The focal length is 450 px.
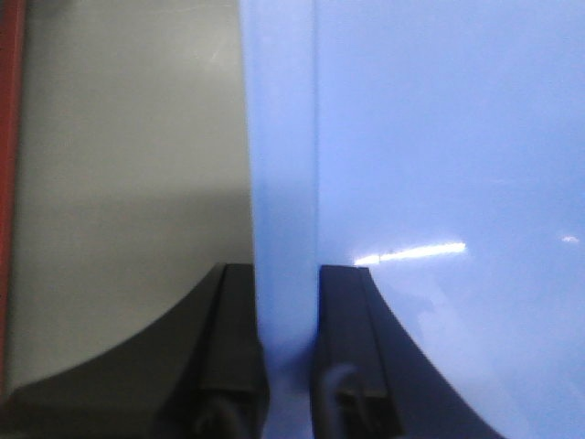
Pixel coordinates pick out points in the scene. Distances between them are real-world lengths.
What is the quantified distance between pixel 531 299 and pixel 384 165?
79 millimetres

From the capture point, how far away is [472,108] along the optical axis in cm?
17.9

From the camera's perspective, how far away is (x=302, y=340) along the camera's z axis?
88 mm

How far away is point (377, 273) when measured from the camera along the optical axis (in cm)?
18.2

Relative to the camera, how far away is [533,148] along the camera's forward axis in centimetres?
17.8

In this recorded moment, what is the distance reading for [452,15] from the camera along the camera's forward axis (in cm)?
17.5

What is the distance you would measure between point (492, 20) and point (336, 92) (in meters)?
0.065

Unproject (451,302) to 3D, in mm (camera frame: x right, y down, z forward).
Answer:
(68, 41, 183)

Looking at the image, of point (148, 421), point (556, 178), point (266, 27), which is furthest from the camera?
point (556, 178)

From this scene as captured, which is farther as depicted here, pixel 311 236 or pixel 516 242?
pixel 516 242

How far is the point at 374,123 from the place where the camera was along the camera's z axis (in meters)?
0.181

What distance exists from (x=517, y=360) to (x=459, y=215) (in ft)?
0.204

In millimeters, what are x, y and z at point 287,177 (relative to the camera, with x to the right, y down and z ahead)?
(1, -4, 79)

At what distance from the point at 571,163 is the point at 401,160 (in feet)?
0.214

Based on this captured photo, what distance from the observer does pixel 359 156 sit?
0.599 feet

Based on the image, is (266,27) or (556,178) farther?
(556,178)

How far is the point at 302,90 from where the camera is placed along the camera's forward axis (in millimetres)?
76

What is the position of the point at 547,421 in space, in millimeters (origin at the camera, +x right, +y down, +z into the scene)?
(105, 88, 180)

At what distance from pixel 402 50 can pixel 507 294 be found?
106mm

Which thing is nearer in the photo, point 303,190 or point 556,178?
point 303,190

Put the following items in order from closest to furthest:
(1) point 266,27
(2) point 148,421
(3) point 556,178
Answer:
(2) point 148,421 < (1) point 266,27 < (3) point 556,178

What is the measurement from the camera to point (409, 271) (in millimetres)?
182

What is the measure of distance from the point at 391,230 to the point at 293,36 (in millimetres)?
123
